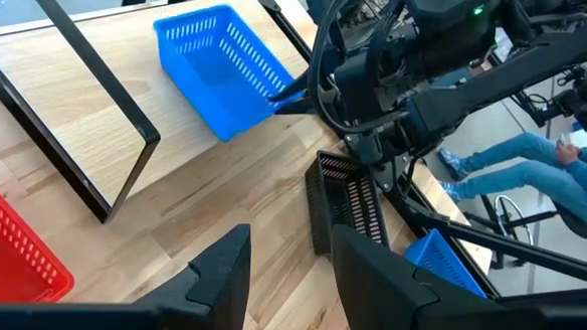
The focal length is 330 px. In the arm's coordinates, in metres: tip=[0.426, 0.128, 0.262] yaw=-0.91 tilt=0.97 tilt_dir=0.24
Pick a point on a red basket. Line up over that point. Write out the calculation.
Red basket: pixel (2, 268)
Where the gripper would land: (134, 320)
Error right in the picture ≈ -0.118 m
Error up in the picture ≈ 0.035 m
Picture right, in the arm's axes = (cos(yaw), sin(yaw)) = (cos(-0.91), sin(-0.91)) = (0.614, -0.790)
Picture up, in the arm's axes = (-sin(yaw), cos(yaw)) = (0.790, 0.614)
Move = error right × picture right + error up × picture up = -0.118 × (0.614, -0.790) + 0.035 × (0.790, 0.614) = (-0.045, 0.115) m
Goal = tip + move = (0.426, 0.128) + (-0.045, 0.115) = (0.381, 0.243) m
Distance to move = √((-0.045)² + 0.115²) = 0.123 m
Lined up before moving (within 0.02 m)? 0.123 ≥ 0.02, so no
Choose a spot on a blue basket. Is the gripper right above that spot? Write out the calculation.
Blue basket: pixel (226, 71)
Where the gripper would land: (134, 320)
Error right in the picture ≈ 0.053 m
Error up in the picture ≈ 0.325 m
Picture right, in the arm's axes = (cos(yaw), sin(yaw)) = (cos(-0.91), sin(-0.91)) = (0.614, -0.790)
Picture up, in the arm's axes = (-sin(yaw), cos(yaw)) = (0.790, 0.614)
Move = error right × picture right + error up × picture up = 0.053 × (0.614, -0.790) + 0.325 × (0.790, 0.614) = (0.289, 0.158) m
Goal = tip + move = (0.426, 0.128) + (0.289, 0.158) = (0.715, 0.286) m
Distance to move = √(0.289² + 0.158²) = 0.329 m
Lined up (within 0.02 m)? 0.329 ≥ 0.02, so no
